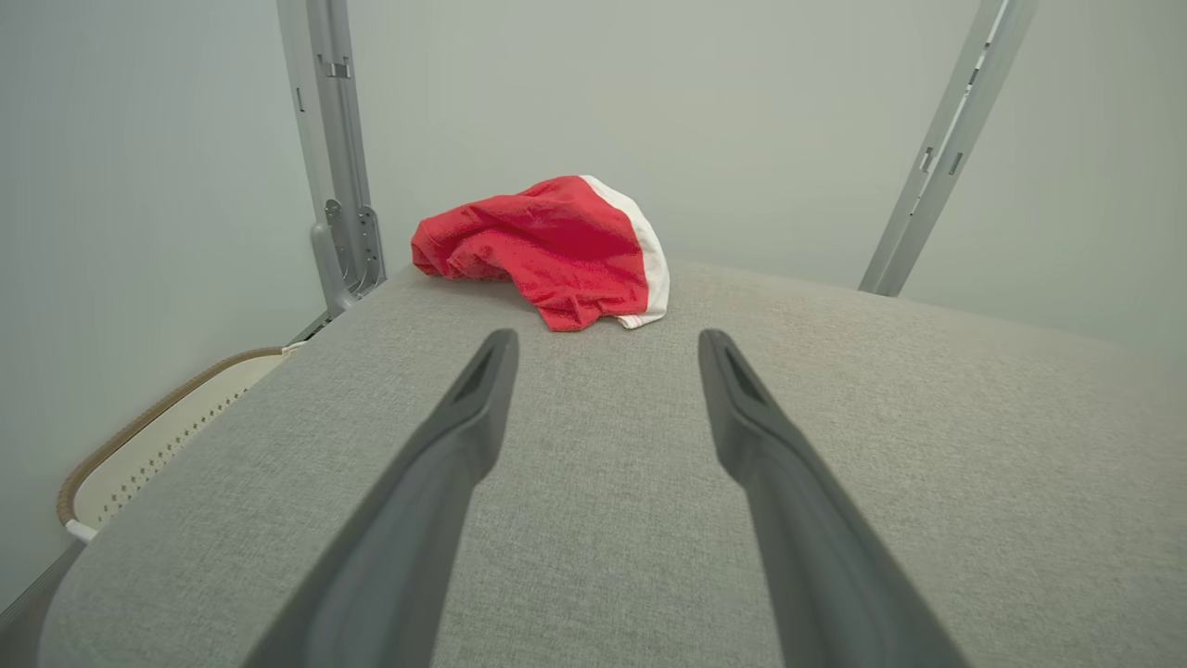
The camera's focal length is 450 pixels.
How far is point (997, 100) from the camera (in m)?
0.656
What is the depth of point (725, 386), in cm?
8.7
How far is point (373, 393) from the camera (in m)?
0.295
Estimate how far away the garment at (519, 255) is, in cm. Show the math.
Physical span ≈ 22.5 cm
Endpoints: (413, 260), (661, 249)
Span in pixels = √((661 - 413)² + (260 - 249)²) = 248 px
Depth = focal length × physical span / span in pixels = 450 × 22.5 / 248 = 40.8 cm
